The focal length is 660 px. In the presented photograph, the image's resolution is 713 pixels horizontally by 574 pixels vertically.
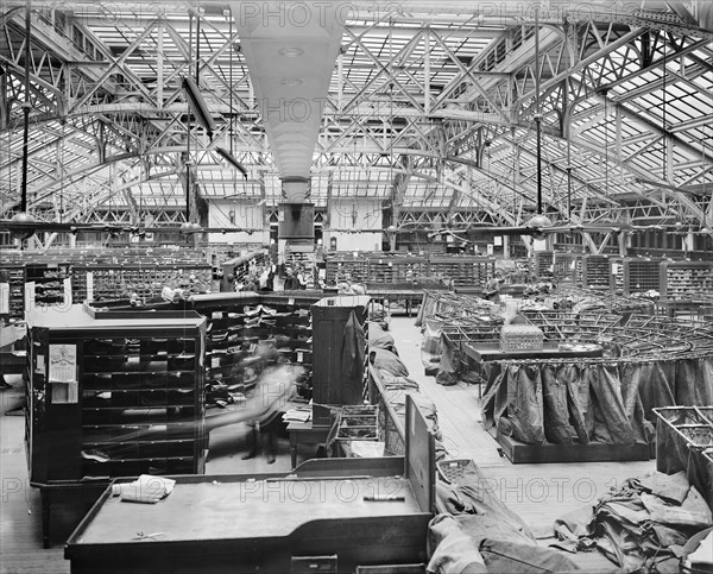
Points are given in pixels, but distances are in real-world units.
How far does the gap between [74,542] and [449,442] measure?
6551mm

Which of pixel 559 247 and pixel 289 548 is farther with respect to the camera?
pixel 559 247

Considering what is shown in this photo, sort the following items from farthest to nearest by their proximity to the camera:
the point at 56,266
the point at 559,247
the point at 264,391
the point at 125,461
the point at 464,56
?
the point at 559,247 → the point at 464,56 → the point at 56,266 → the point at 264,391 → the point at 125,461

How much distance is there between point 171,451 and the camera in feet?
22.8

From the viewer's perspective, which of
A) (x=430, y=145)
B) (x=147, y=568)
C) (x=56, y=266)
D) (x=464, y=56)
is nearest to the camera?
(x=147, y=568)

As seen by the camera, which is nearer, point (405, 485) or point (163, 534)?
point (163, 534)

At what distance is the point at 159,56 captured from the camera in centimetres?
1456

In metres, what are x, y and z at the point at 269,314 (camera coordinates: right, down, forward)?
(-1.49, 0.47, 11.17)

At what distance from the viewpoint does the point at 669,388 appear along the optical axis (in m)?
8.87

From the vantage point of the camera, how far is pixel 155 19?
47.6ft

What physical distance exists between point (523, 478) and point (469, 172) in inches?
974

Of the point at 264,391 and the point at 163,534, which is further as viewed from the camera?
the point at 264,391

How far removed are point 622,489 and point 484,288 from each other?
19.8 metres

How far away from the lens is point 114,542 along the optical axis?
3.24 metres

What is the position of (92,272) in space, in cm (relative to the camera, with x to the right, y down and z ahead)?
(-698, -38, 1731)

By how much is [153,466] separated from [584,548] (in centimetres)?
430

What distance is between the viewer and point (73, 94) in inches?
759

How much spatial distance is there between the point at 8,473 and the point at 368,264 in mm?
19338

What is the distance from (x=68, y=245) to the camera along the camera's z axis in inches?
1709

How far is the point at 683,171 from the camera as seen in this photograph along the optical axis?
74.6 ft

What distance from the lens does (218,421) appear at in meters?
9.81

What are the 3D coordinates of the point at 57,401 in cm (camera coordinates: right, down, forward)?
(-300, 114, 658)

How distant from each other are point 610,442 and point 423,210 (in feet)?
115
